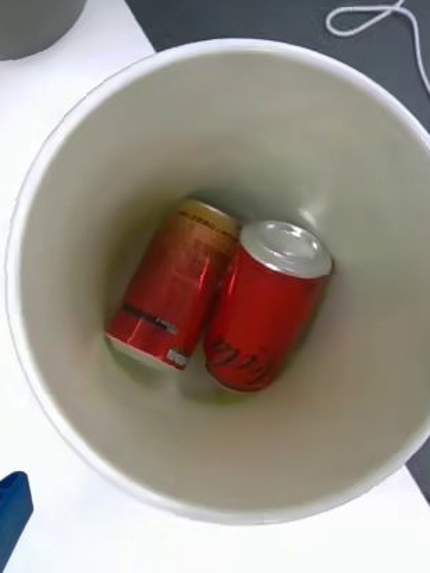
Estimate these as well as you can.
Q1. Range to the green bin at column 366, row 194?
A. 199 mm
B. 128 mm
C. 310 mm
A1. C. 310 mm

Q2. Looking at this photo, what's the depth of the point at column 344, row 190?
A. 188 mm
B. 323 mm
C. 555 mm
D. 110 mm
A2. B. 323 mm

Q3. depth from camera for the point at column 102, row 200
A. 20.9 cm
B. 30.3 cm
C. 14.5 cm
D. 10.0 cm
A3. B. 30.3 cm

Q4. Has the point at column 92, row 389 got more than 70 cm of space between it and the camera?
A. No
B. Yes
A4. A. No

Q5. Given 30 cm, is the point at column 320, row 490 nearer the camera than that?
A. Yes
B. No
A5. A. Yes

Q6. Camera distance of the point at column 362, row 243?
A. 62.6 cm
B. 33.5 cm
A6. B. 33.5 cm

